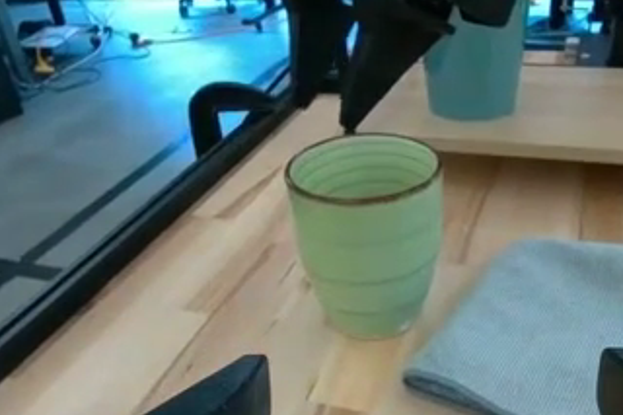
Tell me the width of the light green mug at (x=363, y=178) in the real world. (Unit: cm)
About 8.1cm
Give an estimate of the overall length of the light green mug at (x=363, y=178). (Unit: cm)
About 12.3cm
Can you estimate how far the light green mug at (x=363, y=178) is from the teal-blue mug at (x=472, y=61)? (Unit: cm)
About 18.5cm
Quick one: depth of the light green mug at (x=363, y=178)? (Unit: cm)
About 38.6cm
